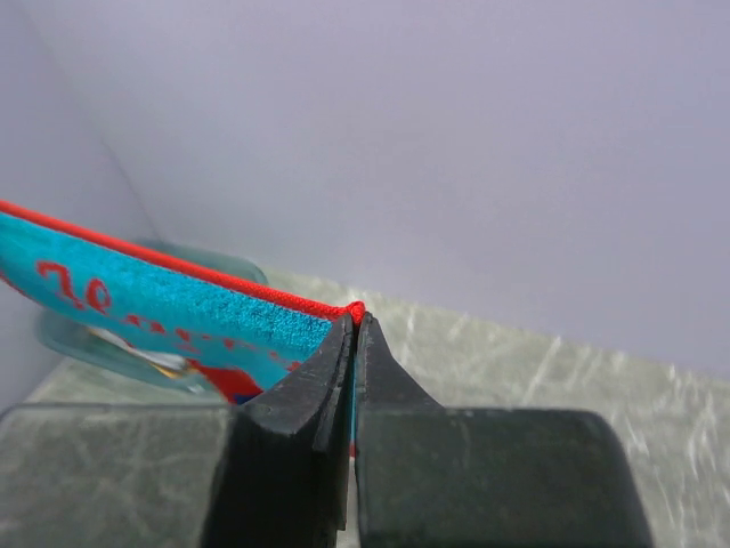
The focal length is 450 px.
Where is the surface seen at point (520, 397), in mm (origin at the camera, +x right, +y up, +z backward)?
(214, -184, -654)

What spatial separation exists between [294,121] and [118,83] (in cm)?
31.2

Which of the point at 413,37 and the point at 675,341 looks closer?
the point at 413,37

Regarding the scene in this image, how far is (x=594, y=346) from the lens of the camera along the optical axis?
0.697 meters

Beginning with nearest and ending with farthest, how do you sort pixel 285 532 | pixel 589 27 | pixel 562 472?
pixel 562 472, pixel 285 532, pixel 589 27

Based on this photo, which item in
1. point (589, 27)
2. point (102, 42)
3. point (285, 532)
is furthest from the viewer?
point (102, 42)

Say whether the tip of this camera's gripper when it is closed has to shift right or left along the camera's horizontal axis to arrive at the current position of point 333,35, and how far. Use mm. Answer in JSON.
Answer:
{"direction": "left", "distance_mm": 41}

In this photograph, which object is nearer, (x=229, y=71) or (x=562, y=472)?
(x=562, y=472)

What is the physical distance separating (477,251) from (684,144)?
0.926ft

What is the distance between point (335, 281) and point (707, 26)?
62.6cm

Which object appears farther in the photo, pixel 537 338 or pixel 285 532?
pixel 537 338

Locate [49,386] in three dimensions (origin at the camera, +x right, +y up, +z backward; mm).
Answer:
(-553, -195, -756)

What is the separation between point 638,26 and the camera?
1.295 feet

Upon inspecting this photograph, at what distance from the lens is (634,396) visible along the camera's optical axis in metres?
0.636

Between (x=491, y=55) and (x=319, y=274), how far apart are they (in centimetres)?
49.8

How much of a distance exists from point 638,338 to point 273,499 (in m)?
0.731

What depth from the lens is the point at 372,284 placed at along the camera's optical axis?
2.642 ft

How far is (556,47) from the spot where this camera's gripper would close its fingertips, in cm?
41.0

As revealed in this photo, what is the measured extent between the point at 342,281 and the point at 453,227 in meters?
0.270

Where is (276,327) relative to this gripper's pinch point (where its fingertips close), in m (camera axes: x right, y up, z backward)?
(-0.036, -0.005, -0.042)

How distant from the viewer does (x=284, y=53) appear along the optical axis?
54.6 centimetres

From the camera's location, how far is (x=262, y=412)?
0.072m

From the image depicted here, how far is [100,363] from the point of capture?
2.519 feet

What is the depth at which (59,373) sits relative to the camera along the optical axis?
77.1cm

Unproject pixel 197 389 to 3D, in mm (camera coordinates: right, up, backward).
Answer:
(-279, -187, -707)

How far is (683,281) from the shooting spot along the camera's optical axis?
1.836 feet

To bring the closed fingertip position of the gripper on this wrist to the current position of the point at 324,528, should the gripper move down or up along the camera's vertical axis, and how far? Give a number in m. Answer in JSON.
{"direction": "down", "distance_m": 0.024}
